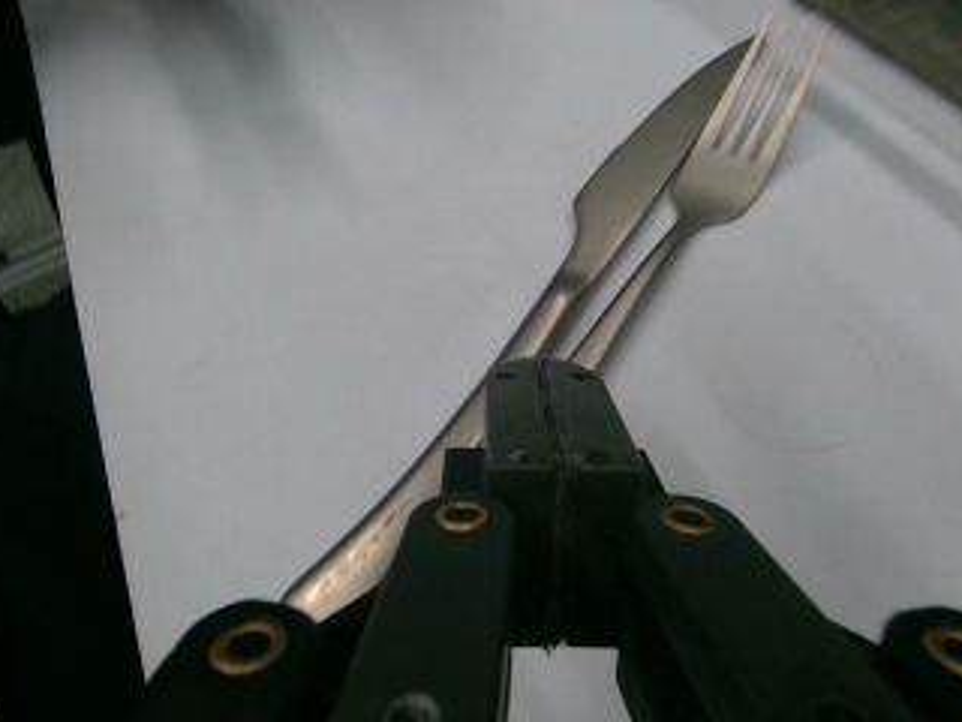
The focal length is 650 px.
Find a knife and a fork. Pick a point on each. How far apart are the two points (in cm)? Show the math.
Knife: at (614, 200), depth ~ 19.1 cm
Fork: at (741, 142), depth ~ 19.4 cm
Gap across the image ~ 4.2 cm
Depth gap = 19.4 - 19.1 = 0.3 cm
Straight-line distance = sqrt(gap across the image**2 + depth gap**2) = sqrt(4.2**2 + 0.3**2) = 4.2 cm
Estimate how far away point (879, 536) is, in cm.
13.8
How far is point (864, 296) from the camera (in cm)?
16.6
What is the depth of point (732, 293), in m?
0.172
